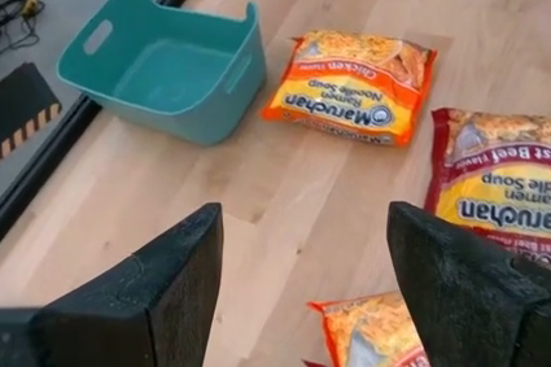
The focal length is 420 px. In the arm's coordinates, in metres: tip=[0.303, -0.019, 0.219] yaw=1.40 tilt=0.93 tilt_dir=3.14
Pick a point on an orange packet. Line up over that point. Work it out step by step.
Orange packet: pixel (370, 337)
Spot straight below the gripper: (354, 341)
Gap right in the picture: about 0.010 m
Gap up in the picture: about 0.002 m
Picture right, in the arm's axes = (cos(yaw), sin(yaw)) = (cos(1.40), sin(1.40)) = (0.170, 0.985)
Picture up, in the arm's axes = (-sin(yaw), cos(yaw)) = (-0.985, 0.170)
Move = gap right * picture right + gap up * picture up = 0.010 * (0.170, 0.985) + 0.002 * (-0.985, 0.170) = (0.000, 0.010) m
New position = tip + move = (0.303, -0.019) + (0.000, 0.010) = (0.303, -0.009) m
Length of the move = sqrt(0.000^2 + 0.010^2) = 0.010 m
Lined up before moving (within 0.02 m)? 0.010 < 0.02, so yes
